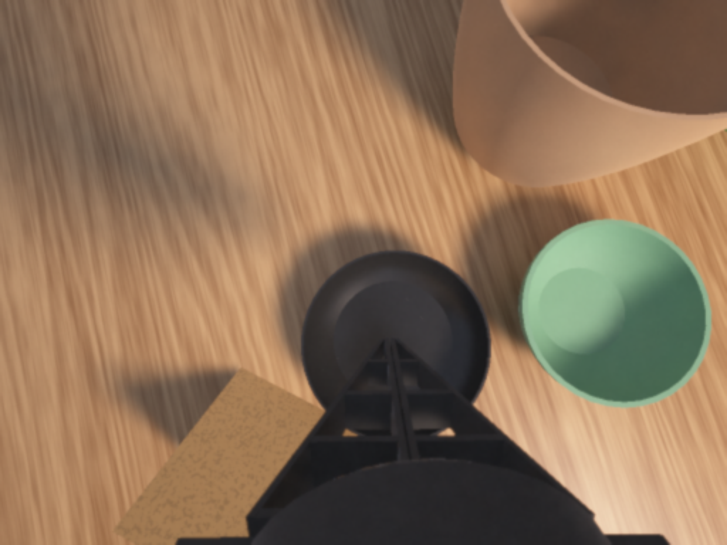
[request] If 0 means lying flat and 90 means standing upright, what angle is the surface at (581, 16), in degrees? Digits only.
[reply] 76
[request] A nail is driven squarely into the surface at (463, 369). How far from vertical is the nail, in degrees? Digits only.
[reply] 46
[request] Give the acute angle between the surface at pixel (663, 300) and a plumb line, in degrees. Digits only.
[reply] 35
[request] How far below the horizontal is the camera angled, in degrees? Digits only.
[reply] 84
